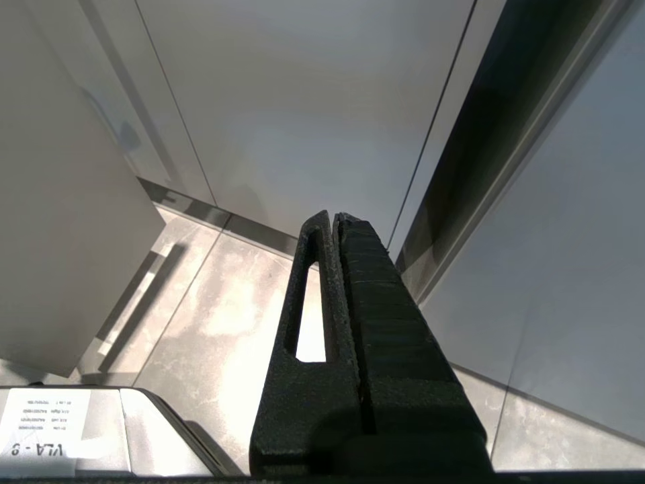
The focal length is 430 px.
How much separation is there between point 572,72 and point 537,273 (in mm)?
224

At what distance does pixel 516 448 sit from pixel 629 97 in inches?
29.32

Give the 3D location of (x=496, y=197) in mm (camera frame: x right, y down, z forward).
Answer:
(140, -36, 357)

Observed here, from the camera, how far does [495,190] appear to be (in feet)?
1.153

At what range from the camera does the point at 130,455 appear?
500 millimetres

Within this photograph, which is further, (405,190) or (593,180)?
(405,190)

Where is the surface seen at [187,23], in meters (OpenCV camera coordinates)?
(-0.137, -0.220, 0.428)

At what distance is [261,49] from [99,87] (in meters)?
0.323

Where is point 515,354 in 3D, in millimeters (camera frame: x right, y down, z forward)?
(283, 166, 652)

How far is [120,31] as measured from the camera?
1.577 feet

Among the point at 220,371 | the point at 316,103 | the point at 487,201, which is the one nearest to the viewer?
the point at 487,201

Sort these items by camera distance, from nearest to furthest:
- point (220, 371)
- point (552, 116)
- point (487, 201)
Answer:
point (552, 116) → point (487, 201) → point (220, 371)

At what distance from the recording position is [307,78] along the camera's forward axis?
1.415ft

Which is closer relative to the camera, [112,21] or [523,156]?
[523,156]

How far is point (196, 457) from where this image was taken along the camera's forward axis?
0.508 meters

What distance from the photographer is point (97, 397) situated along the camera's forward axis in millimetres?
525

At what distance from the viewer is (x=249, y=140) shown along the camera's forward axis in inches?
22.59

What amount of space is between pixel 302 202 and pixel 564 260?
0.380 m

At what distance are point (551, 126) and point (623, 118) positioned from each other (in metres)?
0.039

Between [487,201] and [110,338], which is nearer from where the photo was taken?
[487,201]

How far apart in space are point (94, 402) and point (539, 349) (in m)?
0.580

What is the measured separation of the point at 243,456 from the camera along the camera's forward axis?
2.505 ft

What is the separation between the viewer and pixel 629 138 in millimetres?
260
